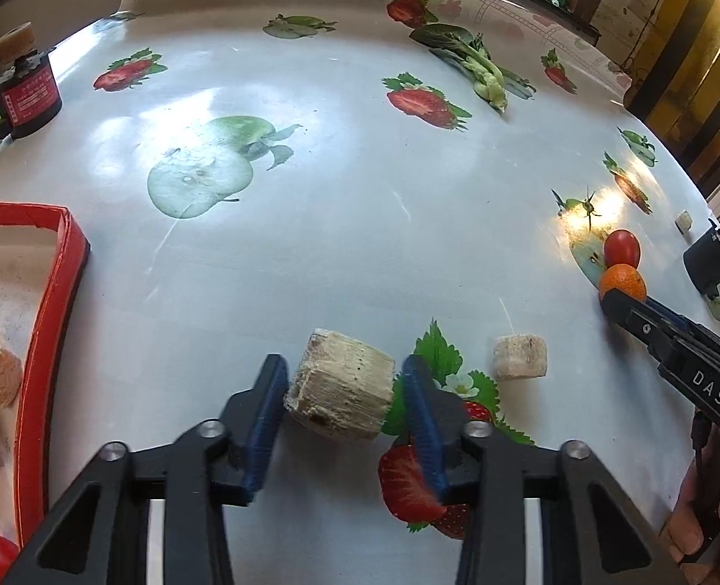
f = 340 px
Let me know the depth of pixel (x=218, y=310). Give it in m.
0.134 m.
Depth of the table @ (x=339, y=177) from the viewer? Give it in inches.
7.3 in.
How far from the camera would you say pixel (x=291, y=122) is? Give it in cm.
20.1 cm.
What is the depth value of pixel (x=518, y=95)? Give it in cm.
32.0 cm.
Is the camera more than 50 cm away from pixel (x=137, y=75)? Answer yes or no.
No.
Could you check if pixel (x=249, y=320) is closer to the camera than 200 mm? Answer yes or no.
Yes.
